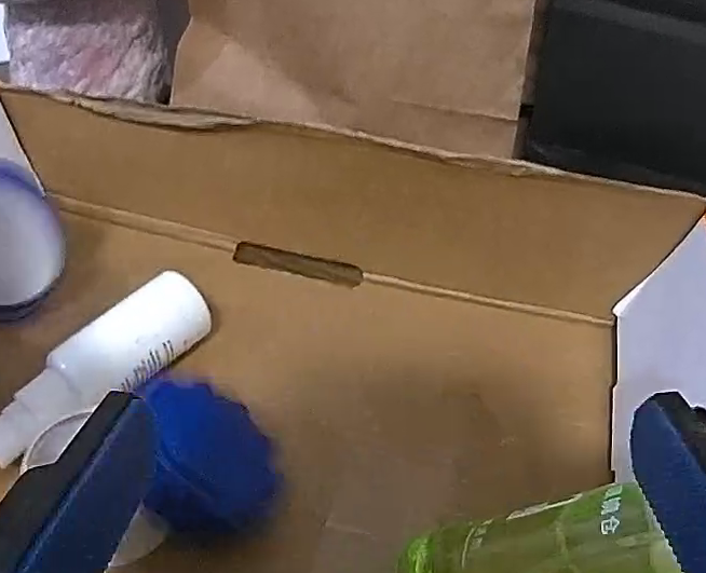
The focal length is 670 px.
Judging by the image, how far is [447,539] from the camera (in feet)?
0.53

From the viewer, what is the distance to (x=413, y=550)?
16.8 centimetres

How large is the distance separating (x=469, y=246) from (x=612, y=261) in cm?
5.6

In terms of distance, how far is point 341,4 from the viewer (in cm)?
28.7

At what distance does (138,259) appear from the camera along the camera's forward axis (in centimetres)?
28.5

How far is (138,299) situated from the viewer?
22.8 cm

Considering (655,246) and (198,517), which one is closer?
(198,517)

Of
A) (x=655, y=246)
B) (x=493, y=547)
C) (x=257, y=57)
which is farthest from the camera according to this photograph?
(x=257, y=57)

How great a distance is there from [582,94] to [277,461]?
171 mm

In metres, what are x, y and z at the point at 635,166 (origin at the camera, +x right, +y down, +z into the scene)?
(0.110, -0.045, 0.239)

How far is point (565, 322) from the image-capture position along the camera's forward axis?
26.0 cm

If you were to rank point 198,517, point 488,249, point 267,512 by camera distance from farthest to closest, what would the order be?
1. point 488,249
2. point 267,512
3. point 198,517

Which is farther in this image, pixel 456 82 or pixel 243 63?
pixel 243 63

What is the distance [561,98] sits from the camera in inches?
9.26

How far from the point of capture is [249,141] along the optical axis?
0.832 feet

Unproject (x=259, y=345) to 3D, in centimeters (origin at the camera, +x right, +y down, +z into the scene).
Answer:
(-3.6, 2.3, 25.2)

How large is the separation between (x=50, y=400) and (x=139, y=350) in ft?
0.12

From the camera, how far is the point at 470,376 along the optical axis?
0.792 feet

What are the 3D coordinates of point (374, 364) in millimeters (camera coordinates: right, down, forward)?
(8, 29, 246)

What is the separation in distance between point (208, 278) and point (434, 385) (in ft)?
0.35

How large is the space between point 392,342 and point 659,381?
0.331ft

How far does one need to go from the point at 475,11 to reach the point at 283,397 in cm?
17.9

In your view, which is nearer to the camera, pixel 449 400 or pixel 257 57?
pixel 449 400
